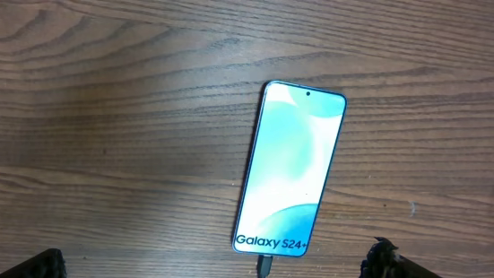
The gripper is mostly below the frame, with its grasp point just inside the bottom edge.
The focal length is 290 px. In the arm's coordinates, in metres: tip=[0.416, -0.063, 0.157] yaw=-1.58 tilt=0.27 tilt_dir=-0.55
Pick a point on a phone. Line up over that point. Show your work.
Phone: pixel (301, 111)
Spot straight below the gripper: (179, 160)
Gap right in the image ≈ 0.103 m
Gap up in the image ≈ 0.042 m
Image right, in the arm's axes = (cos(yaw), sin(yaw)) = (cos(-1.58), sin(-1.58)) = (-0.009, -1.000)
Image up, in the arm's axes = (-sin(yaw), cos(yaw)) = (1.000, -0.009)
Move = gap right × image right + gap up × image up = 0.103 × (-0.009, -1.000) + 0.042 × (1.000, -0.009) = (0.041, -0.103) m
New position = tip + move = (0.416, -0.063) + (0.041, -0.103) = (0.457, -0.166) m
Distance to move = √(0.041² + (-0.103)²) = 0.111 m
Lined up already (within 0.02 m)? 0.111 ≥ 0.02, so no
